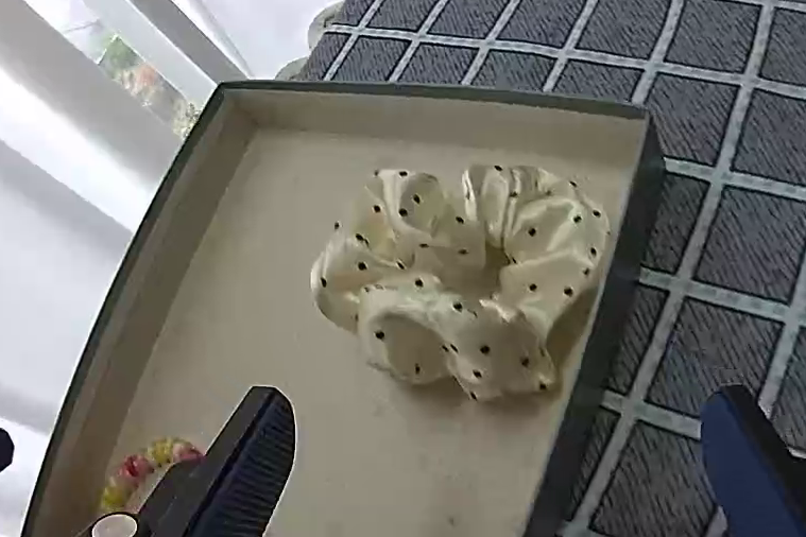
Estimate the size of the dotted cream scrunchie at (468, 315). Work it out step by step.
True size: about 7.2 cm
Opposite edges: (344, 220), (564, 313)
Apparent size = sqrt((564 - 344)^2 + (313 - 220)^2) = 239 px
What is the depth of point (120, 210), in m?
0.60
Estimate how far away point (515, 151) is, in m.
0.24
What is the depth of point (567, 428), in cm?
17.2
